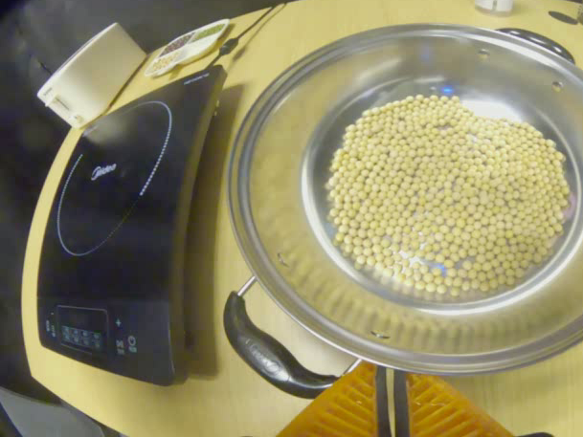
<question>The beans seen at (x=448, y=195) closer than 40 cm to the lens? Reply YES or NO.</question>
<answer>YES</answer>
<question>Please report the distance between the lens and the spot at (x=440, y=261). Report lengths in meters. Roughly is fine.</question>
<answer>about 0.18 m</answer>
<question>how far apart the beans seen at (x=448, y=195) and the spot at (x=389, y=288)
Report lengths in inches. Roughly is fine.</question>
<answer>about 3 in</answer>
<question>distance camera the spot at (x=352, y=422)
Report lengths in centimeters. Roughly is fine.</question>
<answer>about 8 cm</answer>
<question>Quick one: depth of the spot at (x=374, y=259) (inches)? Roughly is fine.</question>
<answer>about 8 in</answer>
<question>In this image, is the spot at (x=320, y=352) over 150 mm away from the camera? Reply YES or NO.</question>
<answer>YES</answer>
